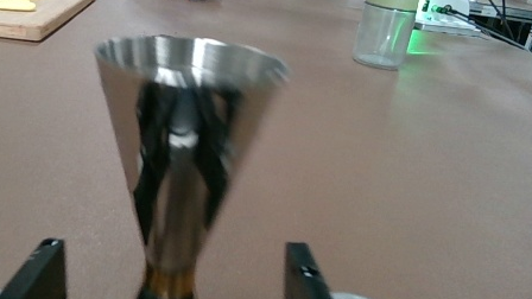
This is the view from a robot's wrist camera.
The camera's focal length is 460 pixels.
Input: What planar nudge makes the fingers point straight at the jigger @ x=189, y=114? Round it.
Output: Right by 0 inches; up by 2 inches
